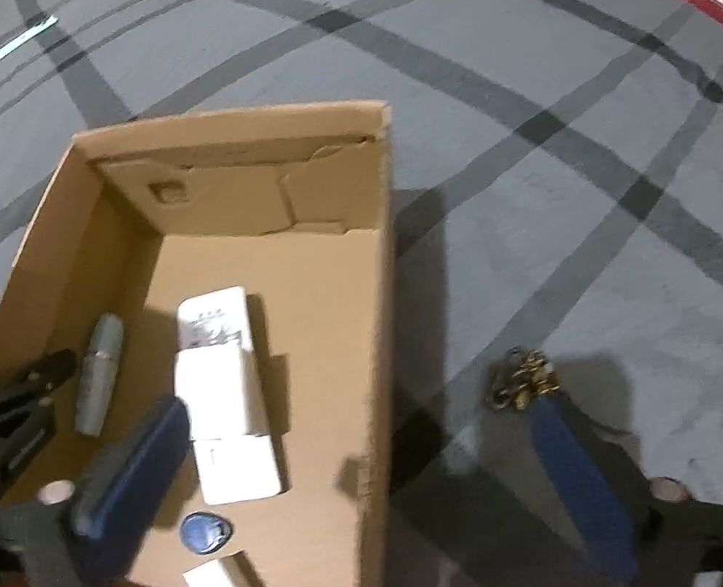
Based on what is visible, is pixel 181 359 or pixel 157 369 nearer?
pixel 181 359

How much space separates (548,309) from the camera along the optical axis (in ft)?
0.97

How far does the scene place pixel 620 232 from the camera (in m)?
0.32

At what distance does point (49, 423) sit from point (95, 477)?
0.15 metres

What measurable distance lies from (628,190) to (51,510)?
1.399ft

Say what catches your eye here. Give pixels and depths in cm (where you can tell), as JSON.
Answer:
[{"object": "grey-green tube", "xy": [100, 375], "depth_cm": 26.9}, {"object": "open cardboard box", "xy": [373, 276]}, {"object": "white charger plug", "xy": [224, 586], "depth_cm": 19.7}, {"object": "white remote", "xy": [213, 324], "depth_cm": 27.4}]

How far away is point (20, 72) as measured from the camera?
554 millimetres

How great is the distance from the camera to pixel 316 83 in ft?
1.43

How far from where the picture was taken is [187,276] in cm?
32.4

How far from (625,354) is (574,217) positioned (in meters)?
0.12

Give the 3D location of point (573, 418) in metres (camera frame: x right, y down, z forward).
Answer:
(0.049, 0.029, 0.093)

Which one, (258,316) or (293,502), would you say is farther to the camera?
(258,316)

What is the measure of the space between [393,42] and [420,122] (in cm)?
15.6

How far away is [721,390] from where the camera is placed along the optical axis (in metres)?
0.24

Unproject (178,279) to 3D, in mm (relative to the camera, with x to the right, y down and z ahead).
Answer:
(-139, -9, 323)

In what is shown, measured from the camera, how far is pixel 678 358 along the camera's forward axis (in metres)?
0.26

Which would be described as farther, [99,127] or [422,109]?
[99,127]

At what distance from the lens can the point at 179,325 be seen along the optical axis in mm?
277
